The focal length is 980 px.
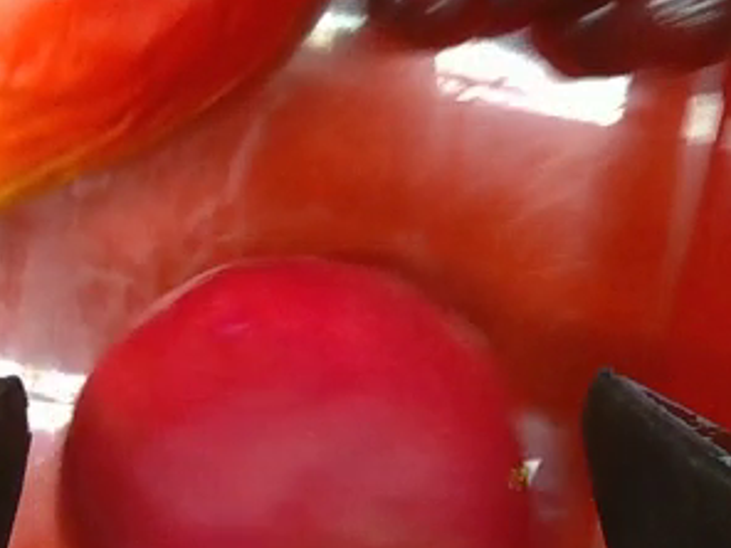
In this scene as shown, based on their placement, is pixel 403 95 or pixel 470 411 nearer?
pixel 470 411

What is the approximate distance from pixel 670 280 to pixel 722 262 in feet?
0.046

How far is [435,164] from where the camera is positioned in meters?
0.185

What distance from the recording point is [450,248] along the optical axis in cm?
18.8

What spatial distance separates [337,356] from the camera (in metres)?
0.136

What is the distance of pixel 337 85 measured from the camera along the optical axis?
18.2 centimetres

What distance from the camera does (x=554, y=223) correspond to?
18.7 centimetres

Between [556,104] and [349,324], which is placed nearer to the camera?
[349,324]

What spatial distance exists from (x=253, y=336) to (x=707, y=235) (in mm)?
92

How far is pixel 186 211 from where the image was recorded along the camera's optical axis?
0.611 feet

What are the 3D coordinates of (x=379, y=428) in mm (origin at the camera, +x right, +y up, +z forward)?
(2, -21, 132)

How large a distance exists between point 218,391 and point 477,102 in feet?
0.265

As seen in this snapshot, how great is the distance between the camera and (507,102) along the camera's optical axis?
0.183 metres

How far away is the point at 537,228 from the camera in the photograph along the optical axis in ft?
0.614

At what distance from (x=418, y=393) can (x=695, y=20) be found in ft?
0.224

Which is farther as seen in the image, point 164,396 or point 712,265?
point 712,265

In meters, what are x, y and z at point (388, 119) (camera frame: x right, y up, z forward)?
(0.004, 0.029, 0.183)

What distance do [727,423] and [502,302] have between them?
47 mm

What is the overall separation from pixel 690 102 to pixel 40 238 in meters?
0.126

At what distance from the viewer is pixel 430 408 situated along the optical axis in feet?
0.445

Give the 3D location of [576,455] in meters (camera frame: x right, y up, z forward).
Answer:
(0.042, -0.036, 0.195)
